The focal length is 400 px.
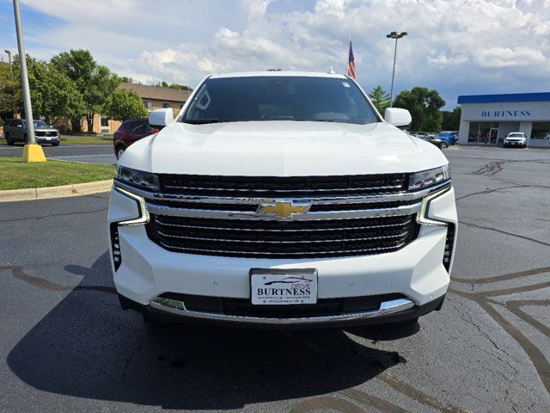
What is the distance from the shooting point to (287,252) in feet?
7.02

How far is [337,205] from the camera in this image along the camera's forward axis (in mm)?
2102

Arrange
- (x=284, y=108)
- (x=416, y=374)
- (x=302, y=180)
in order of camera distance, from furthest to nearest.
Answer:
(x=284, y=108) > (x=416, y=374) > (x=302, y=180)

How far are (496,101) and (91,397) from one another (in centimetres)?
5825

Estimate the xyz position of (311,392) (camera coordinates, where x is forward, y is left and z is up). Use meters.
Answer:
(2.29, -0.21, -1.05)

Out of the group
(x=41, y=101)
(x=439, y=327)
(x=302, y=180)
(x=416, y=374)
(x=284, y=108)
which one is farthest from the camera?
(x=41, y=101)

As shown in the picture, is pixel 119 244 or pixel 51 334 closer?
pixel 119 244

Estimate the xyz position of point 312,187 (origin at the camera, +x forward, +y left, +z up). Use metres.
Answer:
(2.09, -0.19, 0.10)

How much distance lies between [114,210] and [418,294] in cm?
175

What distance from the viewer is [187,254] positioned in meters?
2.16

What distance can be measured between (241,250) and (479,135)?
196 ft

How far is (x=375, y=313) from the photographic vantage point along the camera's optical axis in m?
2.16

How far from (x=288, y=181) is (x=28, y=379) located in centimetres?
193

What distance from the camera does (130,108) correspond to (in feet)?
151

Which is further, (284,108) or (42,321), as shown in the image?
(284,108)

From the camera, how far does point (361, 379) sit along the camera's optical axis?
7.94 feet

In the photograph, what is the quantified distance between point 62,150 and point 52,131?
4.71 m

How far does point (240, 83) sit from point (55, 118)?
52.6m

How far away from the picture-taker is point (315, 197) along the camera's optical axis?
81.7 inches

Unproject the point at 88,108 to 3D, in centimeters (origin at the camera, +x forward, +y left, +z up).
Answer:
(4550, 2092, 1097)

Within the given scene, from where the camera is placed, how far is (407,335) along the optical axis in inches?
115

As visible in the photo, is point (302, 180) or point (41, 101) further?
point (41, 101)

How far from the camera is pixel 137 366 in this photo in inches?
99.3
